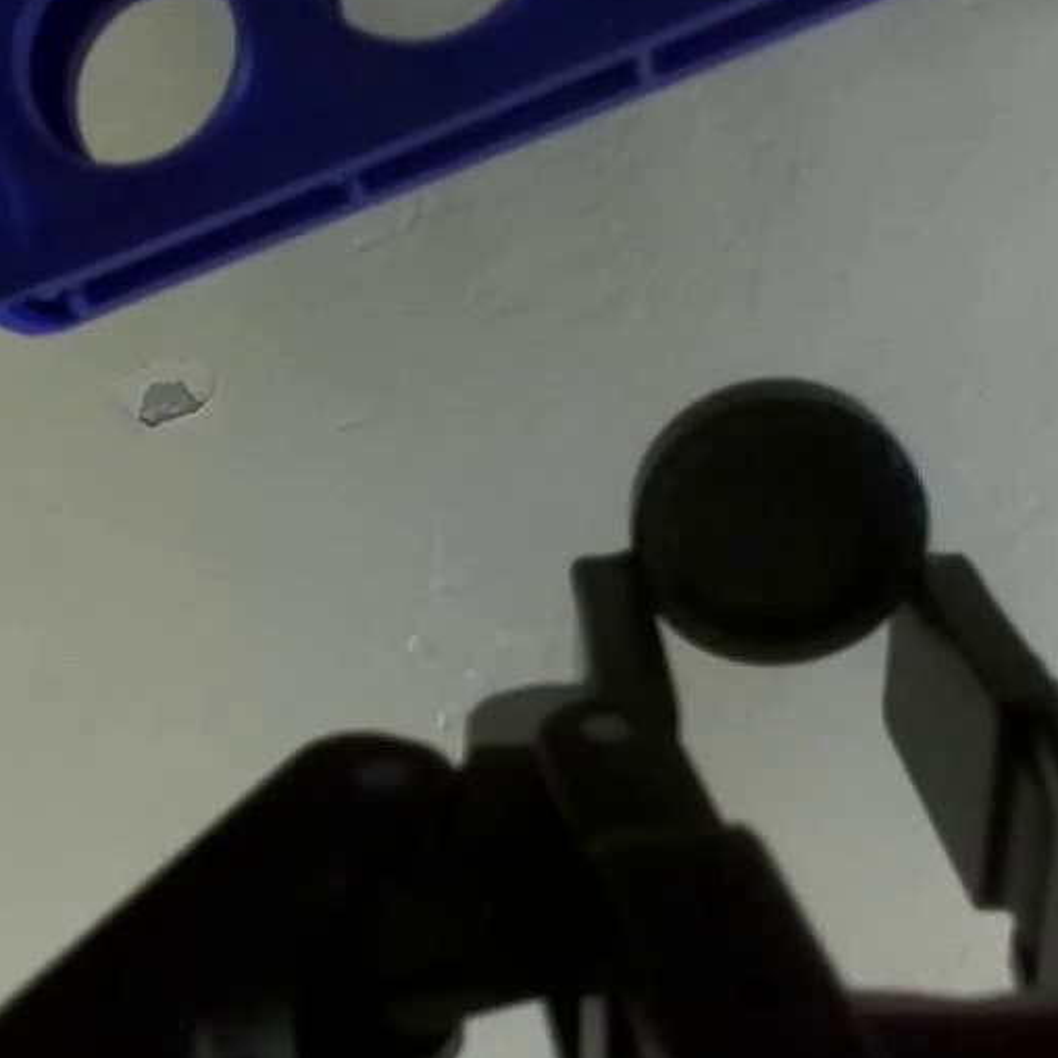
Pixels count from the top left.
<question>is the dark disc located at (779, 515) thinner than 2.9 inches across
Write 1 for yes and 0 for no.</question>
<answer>1</answer>
